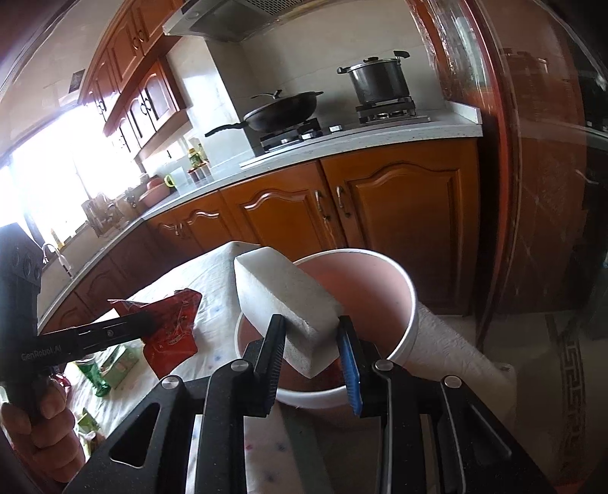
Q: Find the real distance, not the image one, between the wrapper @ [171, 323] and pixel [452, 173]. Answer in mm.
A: 657 mm
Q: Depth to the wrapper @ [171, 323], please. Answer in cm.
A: 15.2 cm
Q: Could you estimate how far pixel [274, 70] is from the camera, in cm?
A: 92.1 cm
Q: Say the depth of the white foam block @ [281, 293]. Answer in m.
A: 0.122 m
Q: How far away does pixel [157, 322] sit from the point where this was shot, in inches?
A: 5.7 in
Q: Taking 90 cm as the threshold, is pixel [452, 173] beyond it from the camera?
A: No
